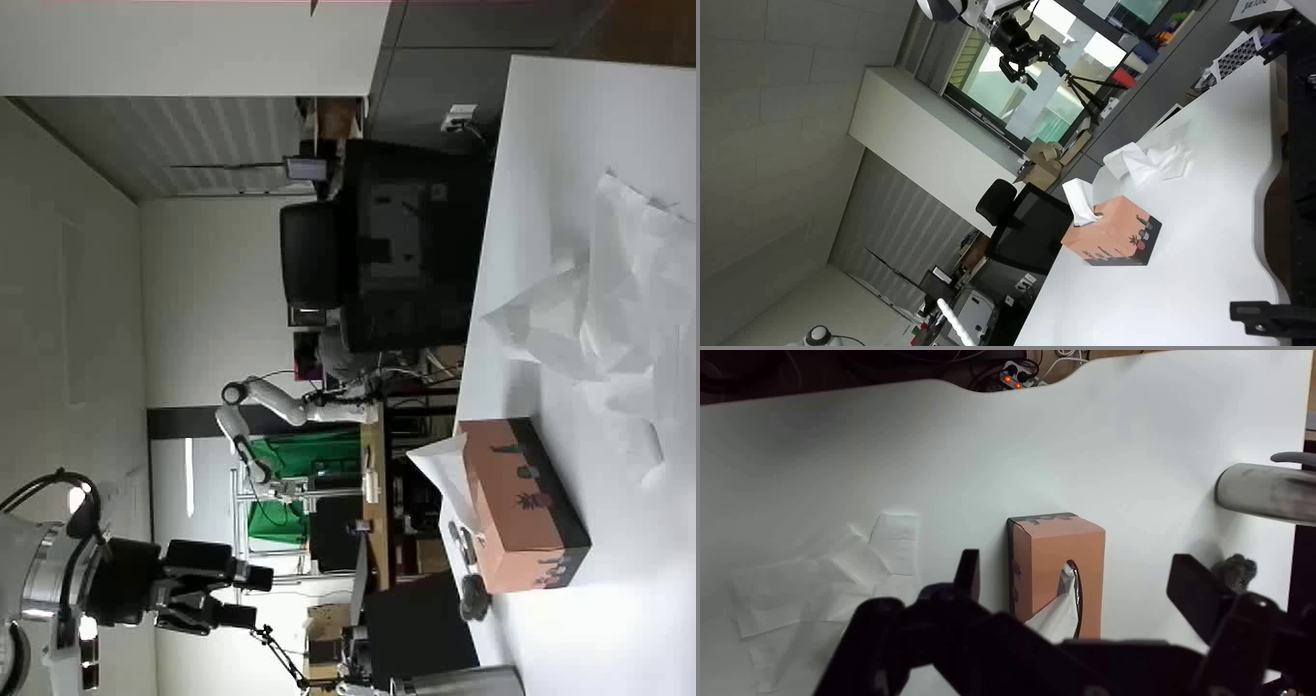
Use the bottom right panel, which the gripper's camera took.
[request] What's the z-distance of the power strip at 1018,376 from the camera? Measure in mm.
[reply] Around 557 millimetres.
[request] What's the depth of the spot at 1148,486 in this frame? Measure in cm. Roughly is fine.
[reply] About 66 centimetres.
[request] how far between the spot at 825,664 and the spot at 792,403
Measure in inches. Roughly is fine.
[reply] My estimate is 16 inches.
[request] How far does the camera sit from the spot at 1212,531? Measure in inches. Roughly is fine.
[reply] Its depth is about 29 inches.
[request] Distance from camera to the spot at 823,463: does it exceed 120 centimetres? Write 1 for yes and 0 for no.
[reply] 0
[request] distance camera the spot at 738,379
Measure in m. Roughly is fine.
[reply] I'd say 0.47 metres.
